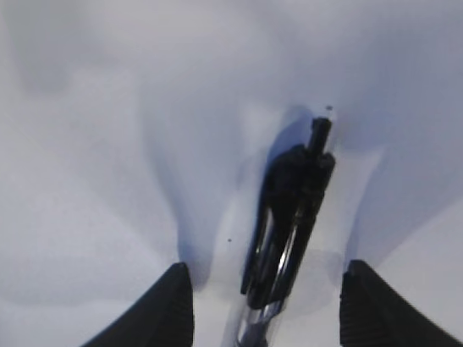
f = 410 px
<question>Alignment to the black pen @ column 280, row 254, two components please: lateral and vertical. In metres, please.</question>
<answer>right: 0.004; up: 0.010</answer>
<question>Find the distance between the black pen @ column 280, row 254 and the camera. In metres, please. Just the number.</question>
<answer>0.112</answer>
